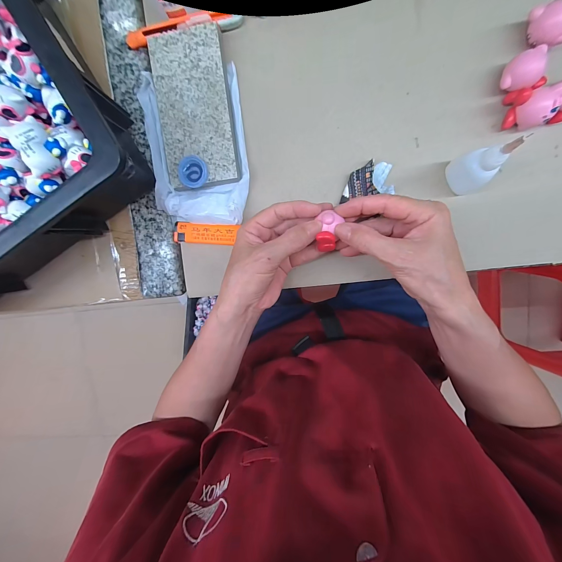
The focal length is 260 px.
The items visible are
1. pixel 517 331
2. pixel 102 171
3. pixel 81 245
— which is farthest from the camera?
pixel 517 331

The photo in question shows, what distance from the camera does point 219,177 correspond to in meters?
0.272

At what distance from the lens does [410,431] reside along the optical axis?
0.202 m

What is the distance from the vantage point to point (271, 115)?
275mm

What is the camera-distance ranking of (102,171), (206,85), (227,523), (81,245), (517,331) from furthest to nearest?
(517,331)
(81,245)
(206,85)
(102,171)
(227,523)

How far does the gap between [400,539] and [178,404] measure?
239mm

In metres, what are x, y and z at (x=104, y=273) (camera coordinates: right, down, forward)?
(-0.211, -0.009, 0.309)

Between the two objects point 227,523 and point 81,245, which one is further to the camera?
point 81,245

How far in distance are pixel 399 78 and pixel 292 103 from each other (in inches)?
4.22

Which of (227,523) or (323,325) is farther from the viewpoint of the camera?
(323,325)

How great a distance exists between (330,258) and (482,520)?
0.223 m

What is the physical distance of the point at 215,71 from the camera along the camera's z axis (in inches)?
10.18

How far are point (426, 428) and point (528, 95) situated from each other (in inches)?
11.51

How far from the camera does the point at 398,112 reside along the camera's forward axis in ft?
0.858

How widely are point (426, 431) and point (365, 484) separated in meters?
0.073

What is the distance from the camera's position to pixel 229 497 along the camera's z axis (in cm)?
17.8

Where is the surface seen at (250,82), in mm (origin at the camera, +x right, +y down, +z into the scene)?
(-32, -209, 272)

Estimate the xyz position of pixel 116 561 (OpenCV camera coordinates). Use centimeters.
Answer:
(-10.3, 17.5, 16.1)

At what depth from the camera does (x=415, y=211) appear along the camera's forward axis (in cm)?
20.6

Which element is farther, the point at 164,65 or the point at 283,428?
the point at 164,65

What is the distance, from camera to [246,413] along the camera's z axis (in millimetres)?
237

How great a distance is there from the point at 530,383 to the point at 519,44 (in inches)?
12.51

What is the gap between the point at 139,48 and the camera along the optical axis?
27.3cm
